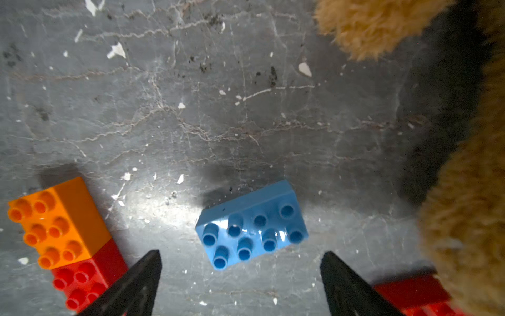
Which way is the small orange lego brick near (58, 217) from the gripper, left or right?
Left.
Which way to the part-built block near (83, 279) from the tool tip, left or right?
Left.
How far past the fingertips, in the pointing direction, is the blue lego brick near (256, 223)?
0.014 m.
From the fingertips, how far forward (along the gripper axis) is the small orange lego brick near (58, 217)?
0.018 m.
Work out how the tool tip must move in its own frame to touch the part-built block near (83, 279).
0.109 m left, 0.033 m down, 0.009 m forward.
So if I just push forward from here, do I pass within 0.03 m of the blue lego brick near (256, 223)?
Yep.
